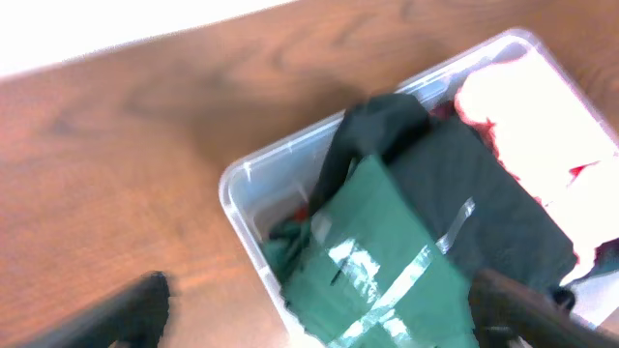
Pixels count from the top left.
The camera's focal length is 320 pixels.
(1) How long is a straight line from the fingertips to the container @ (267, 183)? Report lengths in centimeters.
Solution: About 24.0 cm.
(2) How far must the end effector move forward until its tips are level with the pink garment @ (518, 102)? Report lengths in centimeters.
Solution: 27.2 cm forward.
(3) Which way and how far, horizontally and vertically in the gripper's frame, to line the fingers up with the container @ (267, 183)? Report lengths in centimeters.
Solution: The sideways and vertical offset from the gripper's axis to the container @ (267, 183) is 4.6 cm to the left and 8.1 cm down.
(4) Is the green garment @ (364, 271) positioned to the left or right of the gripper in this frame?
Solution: Easy: right.
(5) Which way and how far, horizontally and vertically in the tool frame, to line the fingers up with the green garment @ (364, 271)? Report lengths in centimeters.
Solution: You'd move 4.2 cm to the right and 10.6 cm down.
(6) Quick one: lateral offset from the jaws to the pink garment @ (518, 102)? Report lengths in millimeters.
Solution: I'd say 227 mm to the right.
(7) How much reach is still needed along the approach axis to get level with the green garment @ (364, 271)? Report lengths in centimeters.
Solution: 11.9 cm ahead.
